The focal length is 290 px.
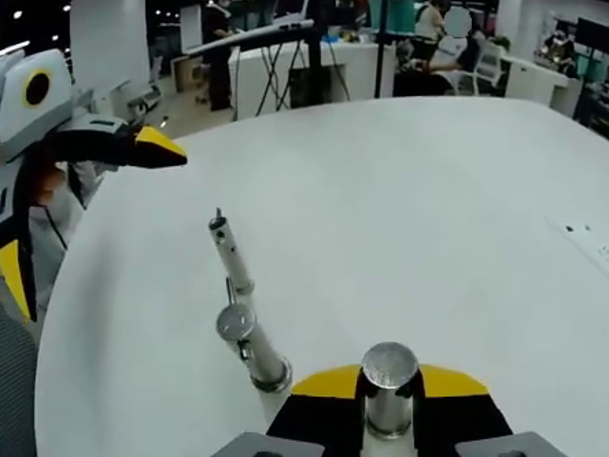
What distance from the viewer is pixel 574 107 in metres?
2.06

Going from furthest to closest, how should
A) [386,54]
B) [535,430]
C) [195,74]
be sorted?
1. [195,74]
2. [386,54]
3. [535,430]

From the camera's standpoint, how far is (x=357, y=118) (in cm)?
48.0

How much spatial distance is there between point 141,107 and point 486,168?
4254mm

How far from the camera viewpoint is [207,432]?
13.5cm

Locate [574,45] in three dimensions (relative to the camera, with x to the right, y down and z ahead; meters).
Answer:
(3.378, -2.631, 2.020)

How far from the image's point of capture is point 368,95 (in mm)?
1837

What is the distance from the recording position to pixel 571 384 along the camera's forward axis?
108mm

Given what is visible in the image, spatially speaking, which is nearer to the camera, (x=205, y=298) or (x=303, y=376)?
(x=303, y=376)

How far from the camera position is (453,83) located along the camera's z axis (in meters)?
1.92

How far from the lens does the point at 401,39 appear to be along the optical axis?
54.52 inches

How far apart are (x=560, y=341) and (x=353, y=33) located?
2.52 meters

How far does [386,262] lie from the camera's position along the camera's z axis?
0.22 metres

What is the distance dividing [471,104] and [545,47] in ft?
13.94

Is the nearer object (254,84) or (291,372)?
(291,372)

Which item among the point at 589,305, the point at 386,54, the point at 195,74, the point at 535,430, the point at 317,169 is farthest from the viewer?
the point at 195,74

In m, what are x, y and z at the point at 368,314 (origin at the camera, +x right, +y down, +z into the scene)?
(0.042, 0.059, 0.187)

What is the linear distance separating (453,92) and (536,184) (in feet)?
6.97

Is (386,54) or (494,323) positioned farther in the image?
(386,54)

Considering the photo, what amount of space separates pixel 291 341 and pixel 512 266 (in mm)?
187

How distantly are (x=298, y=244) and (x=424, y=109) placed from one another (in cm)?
44.0

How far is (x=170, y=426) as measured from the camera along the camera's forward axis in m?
0.14

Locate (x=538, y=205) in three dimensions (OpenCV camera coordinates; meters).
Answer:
(0.264, -0.030, 0.253)
